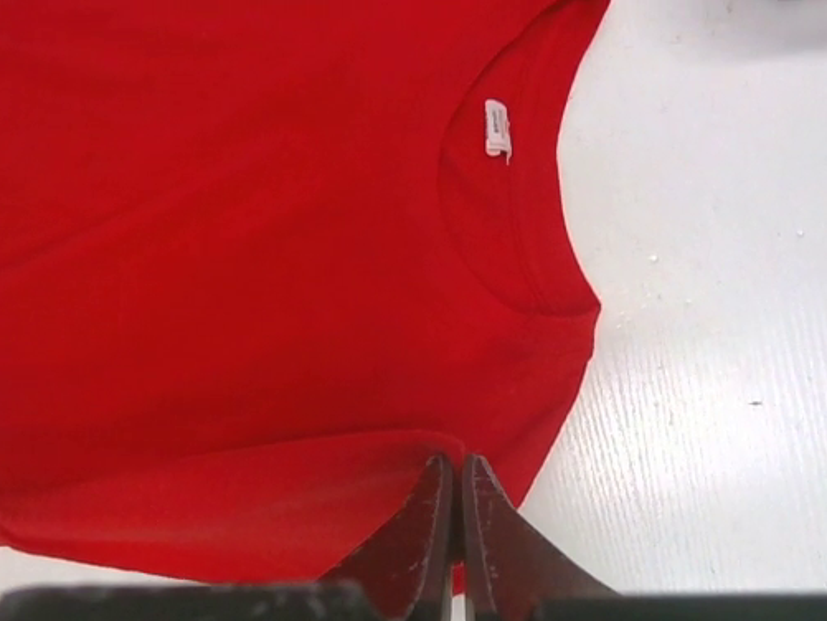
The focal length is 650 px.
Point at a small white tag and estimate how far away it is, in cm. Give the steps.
Pixel: (499, 139)
Edges: (498, 101), (498, 154)
Size in the image = 154 - 101 = 53 px
Actual size ~ 2.6 cm
Depth = focal length * actual size / size in the image = 650 * 2.6 / 53 = 31.9 cm
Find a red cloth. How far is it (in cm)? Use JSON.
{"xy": [246, 276], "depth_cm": 31.5}
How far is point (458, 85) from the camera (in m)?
0.314
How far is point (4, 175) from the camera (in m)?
0.332
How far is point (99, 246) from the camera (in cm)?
32.0
